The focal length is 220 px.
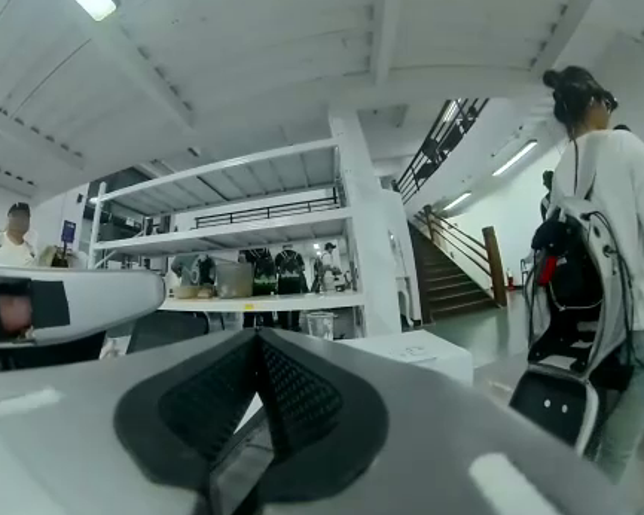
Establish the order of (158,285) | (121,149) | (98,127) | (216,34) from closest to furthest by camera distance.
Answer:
1. (158,285)
2. (216,34)
3. (98,127)
4. (121,149)

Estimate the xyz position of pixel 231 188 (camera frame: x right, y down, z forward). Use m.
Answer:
(-0.670, -0.514, 1.523)

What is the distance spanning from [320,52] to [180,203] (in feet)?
5.76

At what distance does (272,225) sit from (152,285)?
104.2cm

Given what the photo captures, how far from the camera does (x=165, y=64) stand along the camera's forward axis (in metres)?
1.09

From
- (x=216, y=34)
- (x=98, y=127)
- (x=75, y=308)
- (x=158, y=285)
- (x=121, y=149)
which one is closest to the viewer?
(x=75, y=308)

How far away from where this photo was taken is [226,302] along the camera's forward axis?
3.538 feet

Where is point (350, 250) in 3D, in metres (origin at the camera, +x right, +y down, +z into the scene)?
(0.193, -0.044, 1.560)

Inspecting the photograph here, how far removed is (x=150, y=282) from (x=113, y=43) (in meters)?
1.96

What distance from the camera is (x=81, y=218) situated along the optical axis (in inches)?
118.41

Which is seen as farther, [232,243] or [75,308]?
[232,243]

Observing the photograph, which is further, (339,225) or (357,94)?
(357,94)

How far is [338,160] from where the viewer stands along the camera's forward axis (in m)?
1.34

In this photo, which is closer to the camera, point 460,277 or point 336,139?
point 336,139

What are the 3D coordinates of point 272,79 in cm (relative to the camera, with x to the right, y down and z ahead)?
(-36.4, -156.9, 157.7)

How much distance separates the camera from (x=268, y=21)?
1.03 metres

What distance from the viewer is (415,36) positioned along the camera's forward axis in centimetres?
131.8

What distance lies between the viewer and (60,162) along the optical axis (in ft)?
4.98

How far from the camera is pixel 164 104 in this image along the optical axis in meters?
1.33

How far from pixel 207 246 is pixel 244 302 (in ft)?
2.42

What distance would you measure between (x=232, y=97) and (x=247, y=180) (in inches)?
40.70

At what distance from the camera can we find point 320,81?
1717 mm

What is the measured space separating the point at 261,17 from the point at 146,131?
5.884 feet
